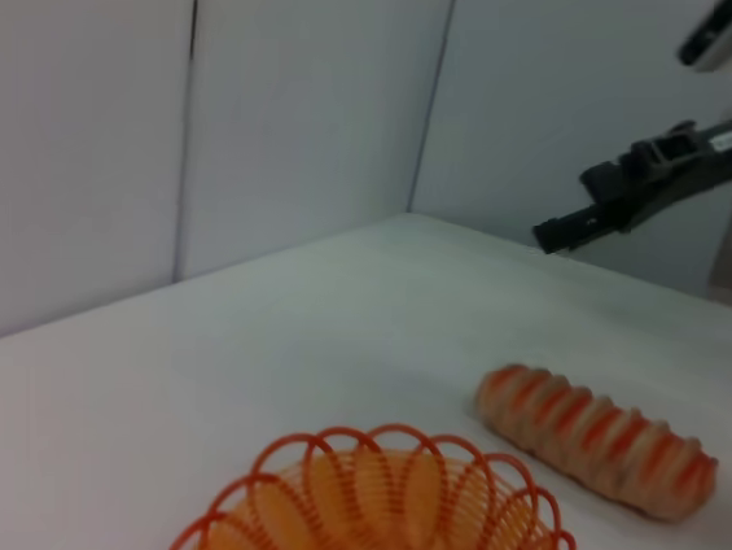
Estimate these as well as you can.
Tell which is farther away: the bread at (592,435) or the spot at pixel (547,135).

spot at pixel (547,135)

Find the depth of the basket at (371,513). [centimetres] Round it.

37

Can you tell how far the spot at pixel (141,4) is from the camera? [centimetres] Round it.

51

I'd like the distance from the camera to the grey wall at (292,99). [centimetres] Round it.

67

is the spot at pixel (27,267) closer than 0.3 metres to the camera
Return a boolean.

false

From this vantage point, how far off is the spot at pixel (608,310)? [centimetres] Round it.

73

